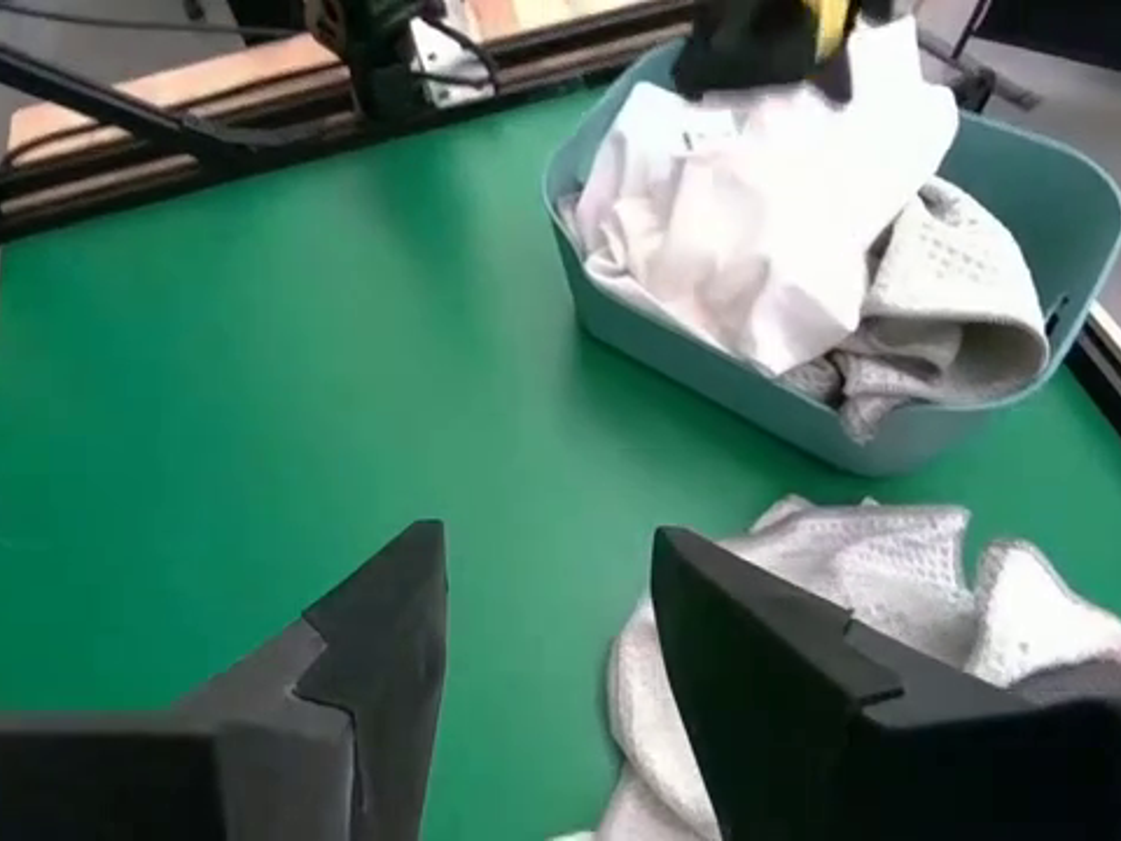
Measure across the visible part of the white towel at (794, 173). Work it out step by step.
Physical size ≈ 16.4 cm
Endpoints: (634, 91), (887, 221)
Size in the image = √((887 - 634)² + (221 - 91)²) = 284 px
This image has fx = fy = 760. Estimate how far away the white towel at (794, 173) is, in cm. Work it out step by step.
Depth = focal length · physical size / size in the image = 760 · 16.4 / 284 = 43.9 cm
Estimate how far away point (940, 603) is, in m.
0.365
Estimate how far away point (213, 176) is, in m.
0.648
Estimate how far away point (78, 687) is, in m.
0.448
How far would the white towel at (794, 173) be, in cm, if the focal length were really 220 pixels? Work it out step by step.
Depth = focal length · physical size / size in the image = 220 · 16.4 / 284 = 12.7 cm
